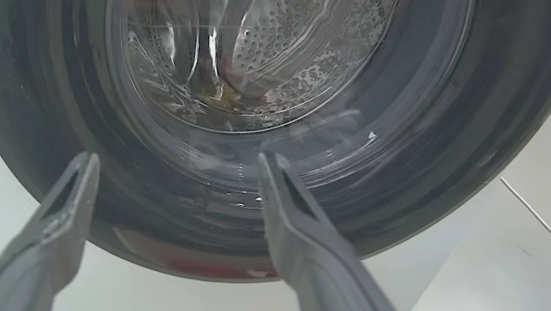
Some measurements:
Work out how far pixel (x=443, y=187) is from the camera's viewpoint. (in inches) No need to be exact. Say it as you would aloud.
Answer:
sixteen inches
Depth estimate for pixel (x=498, y=77), please. (in inches) No need to be exact. Say it as you would aloud.
Answer:
fourteen inches
From where this photo was taken, how far away is pixel (x=443, y=209)? (in inches) No need to be exact. Say it as you would aloud.
Answer:
seventeen inches
